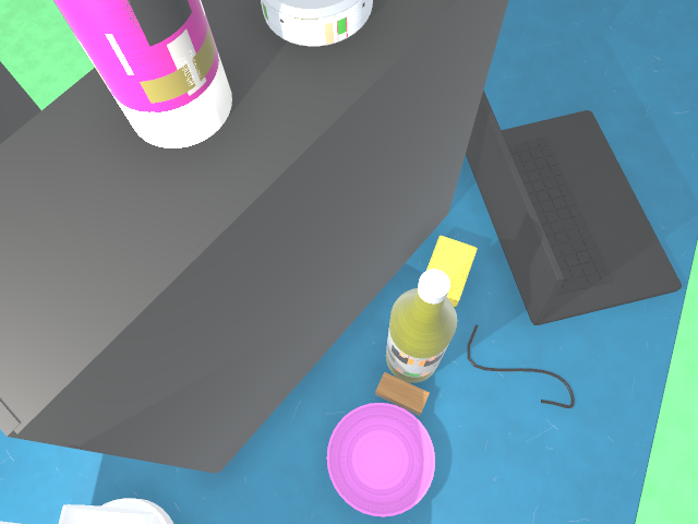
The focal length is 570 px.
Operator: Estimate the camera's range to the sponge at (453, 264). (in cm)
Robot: 83.8
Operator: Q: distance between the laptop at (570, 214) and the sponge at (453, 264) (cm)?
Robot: 21.4
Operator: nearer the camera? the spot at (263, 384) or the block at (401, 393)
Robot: spot at (263, 384)
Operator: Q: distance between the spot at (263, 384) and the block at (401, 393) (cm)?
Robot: 20.8
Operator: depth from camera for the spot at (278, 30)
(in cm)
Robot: 41.8
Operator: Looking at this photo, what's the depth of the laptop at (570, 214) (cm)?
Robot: 89.3
